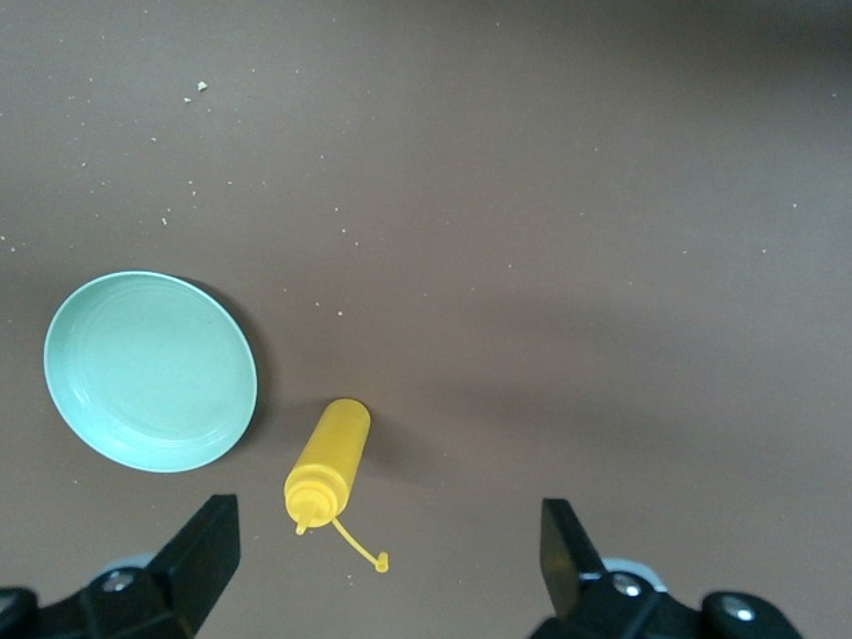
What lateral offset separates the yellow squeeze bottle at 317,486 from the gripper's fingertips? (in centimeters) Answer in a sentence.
The TCP must translate sideways to align with the yellow squeeze bottle at 317,486, by 6.4 centimeters left.

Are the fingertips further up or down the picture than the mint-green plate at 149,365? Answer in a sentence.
In the picture, the fingertips appear further down.

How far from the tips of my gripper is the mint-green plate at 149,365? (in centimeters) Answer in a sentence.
From the end effector fingertips to the mint-green plate at 149,365 it is 42.0 centimeters.

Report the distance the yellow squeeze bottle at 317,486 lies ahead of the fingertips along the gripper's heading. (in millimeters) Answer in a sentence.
In the gripper's forward direction, the gap from the tips to the yellow squeeze bottle at 317,486 measures 184 millimeters.

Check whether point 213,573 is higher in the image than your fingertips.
No.

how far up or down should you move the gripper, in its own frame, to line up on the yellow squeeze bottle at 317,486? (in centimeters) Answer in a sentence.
The TCP, moving up or down in the end effector's frame to center on the yellow squeeze bottle at 317,486, needs to go 7.5 centimeters down.

